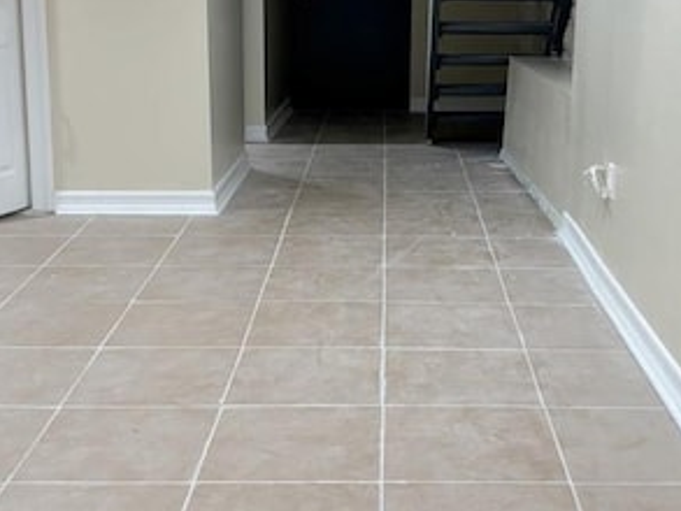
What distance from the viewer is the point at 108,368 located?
3271mm

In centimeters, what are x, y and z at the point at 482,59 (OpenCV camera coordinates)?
(89, -124, 620)

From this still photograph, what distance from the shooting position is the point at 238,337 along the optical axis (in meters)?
3.49

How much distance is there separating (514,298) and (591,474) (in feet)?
4.27

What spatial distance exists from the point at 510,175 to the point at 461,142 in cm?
103

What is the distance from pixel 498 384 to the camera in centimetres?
311

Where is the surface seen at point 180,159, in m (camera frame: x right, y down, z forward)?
(-0.79, -0.48, 4.97)

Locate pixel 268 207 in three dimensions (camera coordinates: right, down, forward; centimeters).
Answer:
(-37, -25, 518)

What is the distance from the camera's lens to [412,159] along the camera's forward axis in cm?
627

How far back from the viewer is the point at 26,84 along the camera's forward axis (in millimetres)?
4840

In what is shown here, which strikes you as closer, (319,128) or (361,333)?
(361,333)

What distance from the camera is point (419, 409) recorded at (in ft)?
9.66

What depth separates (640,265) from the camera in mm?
3282

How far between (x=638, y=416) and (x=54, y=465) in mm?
1591

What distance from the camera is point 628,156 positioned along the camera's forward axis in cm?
341

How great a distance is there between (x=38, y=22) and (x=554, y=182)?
101 inches

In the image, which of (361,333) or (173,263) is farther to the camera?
(173,263)

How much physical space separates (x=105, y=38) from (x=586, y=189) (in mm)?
2380

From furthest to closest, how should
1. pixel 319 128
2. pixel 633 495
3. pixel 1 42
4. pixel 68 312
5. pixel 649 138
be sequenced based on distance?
pixel 319 128 > pixel 1 42 > pixel 68 312 > pixel 649 138 > pixel 633 495

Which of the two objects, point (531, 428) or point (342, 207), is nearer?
point (531, 428)

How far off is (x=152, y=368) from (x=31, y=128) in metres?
2.12

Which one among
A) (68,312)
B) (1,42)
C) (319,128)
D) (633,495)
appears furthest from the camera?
(319,128)

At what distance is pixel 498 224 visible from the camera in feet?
15.8
